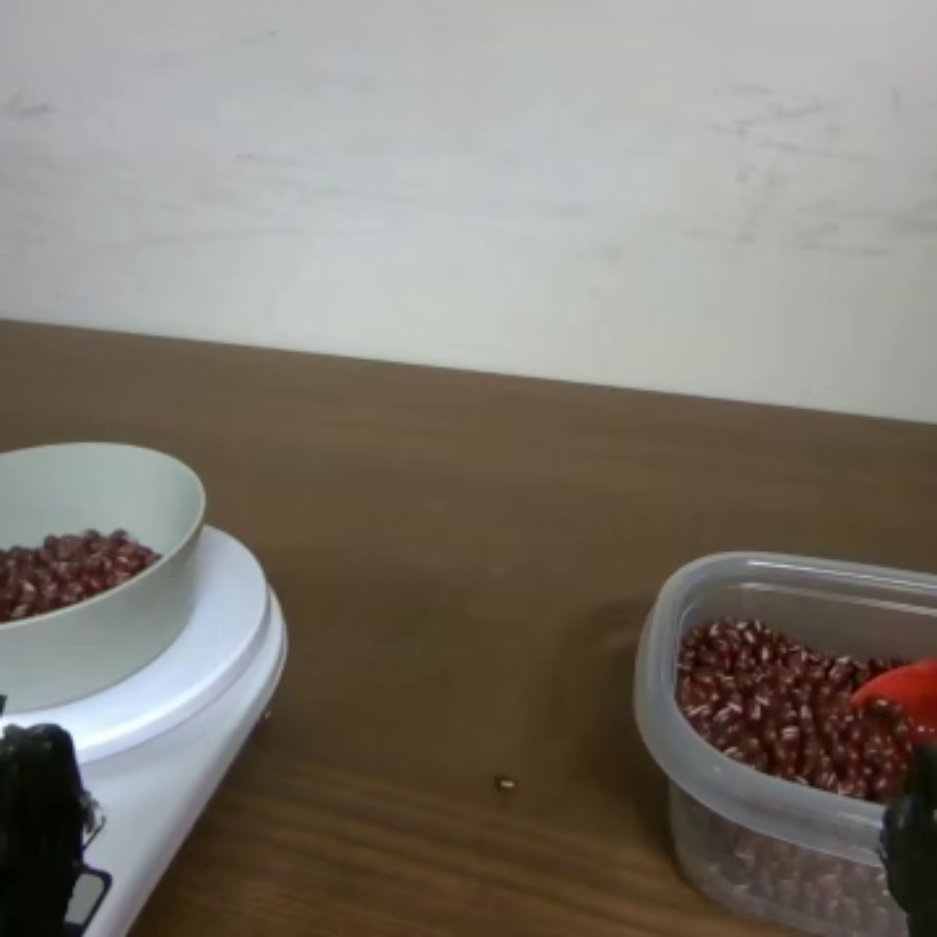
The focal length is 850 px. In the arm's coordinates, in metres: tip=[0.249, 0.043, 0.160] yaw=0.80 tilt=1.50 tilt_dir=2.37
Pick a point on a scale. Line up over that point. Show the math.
Scale: at (160, 730)
Spot straight below the gripper: below the image
Error right in the image ~ -0.115 m
Error up in the image ~ 0.142 m
Image right, in the arm's axes = (cos(yaw), sin(yaw)) = (cos(0.80), sin(0.80)) = (0.697, 0.717)
Image up, in the arm's axes = (-sin(yaw), cos(yaw)) = (-0.717, 0.697)
Move = error right * image right + error up * image up = -0.115 * (0.697, 0.717) + 0.142 * (-0.717, 0.697) = (-0.182, 0.017) m
Target = tip + move = (0.249, 0.043) + (-0.182, 0.017) = (0.067, 0.060) m
Distance to move = sqrt((-0.182)**2 + 0.017**2) = 0.183 m
Lined up before the move (within 0.02 m)? 0.183 >= 0.02, so no
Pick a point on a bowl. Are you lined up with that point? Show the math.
Bowl: at (22, 495)
Spot straight below the gripper: below the image
Error right in the image ~ -0.195 m
Error up in the image ~ 0.227 m
Image right, in the arm's axes = (cos(yaw), sin(yaw)) = (cos(0.80), sin(0.80)) = (0.697, 0.717)
Image up, in the arm's axes = (-sin(yaw), cos(yaw)) = (-0.717, 0.697)
Move = error right * image right + error up * image up = -0.195 * (0.697, 0.717) + 0.227 * (-0.717, 0.697) = (-0.299, 0.018) m
Target = tip + move = (0.249, 0.043) + (-0.299, 0.018) = (-0.050, 0.061) m
Distance to move = sqrt((-0.299)**2 + 0.018**2) = 0.300 m
Lined up (within 0.02 m)? 0.300 >= 0.02, so no
